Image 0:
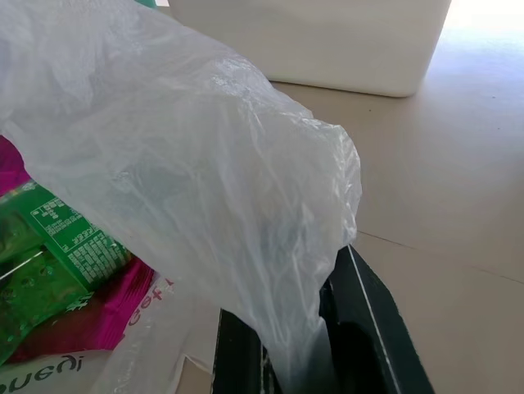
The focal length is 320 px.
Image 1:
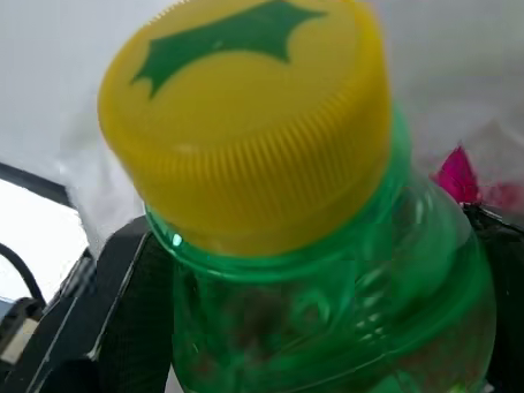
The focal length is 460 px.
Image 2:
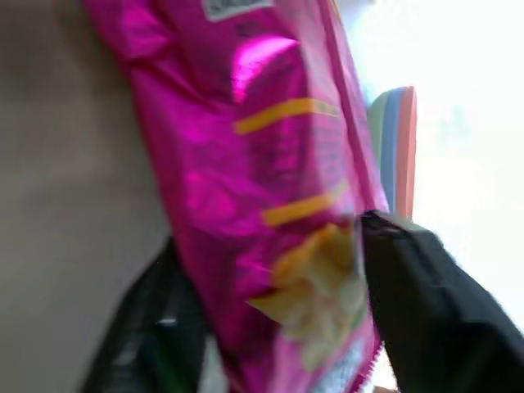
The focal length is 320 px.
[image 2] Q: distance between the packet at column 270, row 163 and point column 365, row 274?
Roughly 0.041 metres.

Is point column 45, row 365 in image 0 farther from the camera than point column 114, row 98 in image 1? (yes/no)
Yes.

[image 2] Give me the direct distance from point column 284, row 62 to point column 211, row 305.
Roughly 0.064 metres.

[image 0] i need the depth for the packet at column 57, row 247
Roughly 0.130 metres.

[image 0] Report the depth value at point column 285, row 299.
Roughly 0.062 metres.

